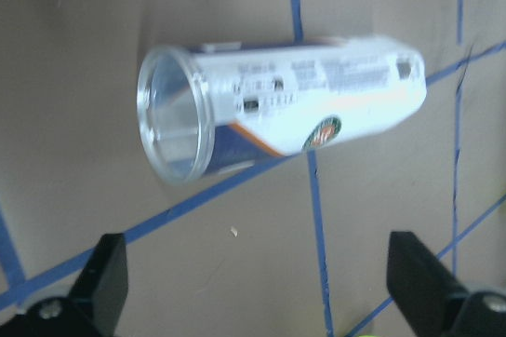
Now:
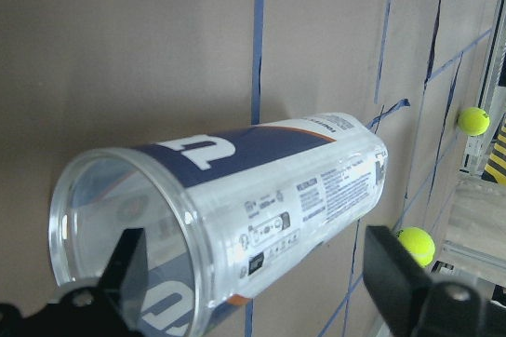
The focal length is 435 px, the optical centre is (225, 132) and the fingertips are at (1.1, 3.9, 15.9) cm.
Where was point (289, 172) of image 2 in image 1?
[286, 55]
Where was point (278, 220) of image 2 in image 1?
[271, 81]
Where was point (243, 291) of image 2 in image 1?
[245, 125]
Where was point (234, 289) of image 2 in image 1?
[233, 119]
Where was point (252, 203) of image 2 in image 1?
[245, 66]
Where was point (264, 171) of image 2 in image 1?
[261, 52]
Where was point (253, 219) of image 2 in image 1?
[244, 74]
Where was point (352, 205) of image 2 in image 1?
[365, 89]
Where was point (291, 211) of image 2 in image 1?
[284, 77]
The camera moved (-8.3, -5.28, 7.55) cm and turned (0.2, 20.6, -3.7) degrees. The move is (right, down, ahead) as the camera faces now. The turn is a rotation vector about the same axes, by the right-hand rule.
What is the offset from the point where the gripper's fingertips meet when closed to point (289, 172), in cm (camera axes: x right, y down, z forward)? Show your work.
Same point in image 1: (286, 55)
Lens distortion: small
With the camera's turn undone = (286, 55) rotated by (-0.2, -20.6, 3.7) degrees = (133, 55)
Shift in x = 133 - 289 = -156 px
Pixels from centre = 133 - 225 = -92 px
Depth = (focal length · move right - pixels from centre · move ahead) / shift = (435 · (-8.3) - (-92) · 7.55) / (-156) = (-3610.5 - (-694.6)) / (-156) = -2915.9 / (-156) = 18.7 cm
Right of the camera = (x - centre x) · depth / focal length = (289 - 225) · 18.7 / 435 = 2.8 cm
Down from the camera = (y - centre y) · depth / focal length = (172 - 132) · 18.7 / 435 = 1.7 cm
From the fingertips = (right, down, depth) - fingertips = (2.8, 1.7, 18.7) - (1.1, 3.9, 15.9) = (1.7, -2.2, 2.8) cm
Would the fingertips close on that exact spot? no
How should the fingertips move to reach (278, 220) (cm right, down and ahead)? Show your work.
Same point in image 1: (271, 81)
Lens distortion: small
With the camera's turn undone = (271, 81) rotated by (-0.2, -20.6, 3.7) degrees = (115, 79)
Shift in x = 115 - 278 = -163 px
Pixels from centre = 115 - 225 = -110 px
Depth = (focal length · move right - pixels from centre · move ahead) / shift = (435 · (-8.3) - (-110) · 7.55) / (-163) = (-3610.5 - (-830.5)) / (-163) = -2780 / (-163) = 17.1 cm
Right of the camera = (x - centre x) · depth / focal length = (278 - 225) · 17.1 / 435 = 2.1 cm
Down from the camera = (y - centre y) · depth / focal length = (220 - 132) · 17.1 / 435 = 3.5 cm
From the fingertips = (right, down, depth) - fingertips = (2.1, 3.5, 17.1) - (1.1, 3.9, 15.9) = (1.0, -0.4, 1.2) cm
Would the fingertips close on that exact spot? maybe
